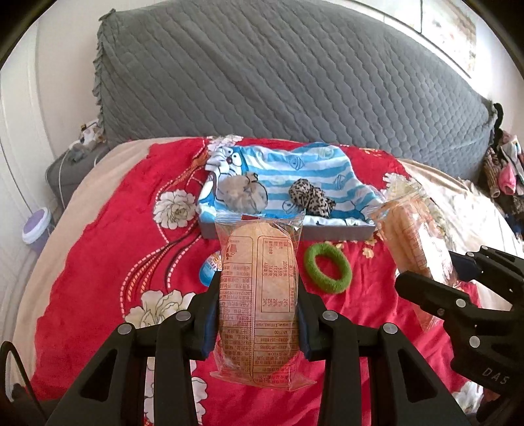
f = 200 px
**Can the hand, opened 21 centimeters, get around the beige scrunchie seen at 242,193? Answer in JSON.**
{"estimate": true}

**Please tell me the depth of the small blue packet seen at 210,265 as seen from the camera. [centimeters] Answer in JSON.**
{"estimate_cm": 25.9}

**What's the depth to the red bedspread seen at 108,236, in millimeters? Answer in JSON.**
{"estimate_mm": 289}

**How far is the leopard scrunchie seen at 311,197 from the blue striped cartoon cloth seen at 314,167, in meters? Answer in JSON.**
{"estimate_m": 0.140}

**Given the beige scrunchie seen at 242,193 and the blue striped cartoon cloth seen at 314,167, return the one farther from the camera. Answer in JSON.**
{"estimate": "blue striped cartoon cloth"}

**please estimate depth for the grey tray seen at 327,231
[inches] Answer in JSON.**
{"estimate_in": 12.4}

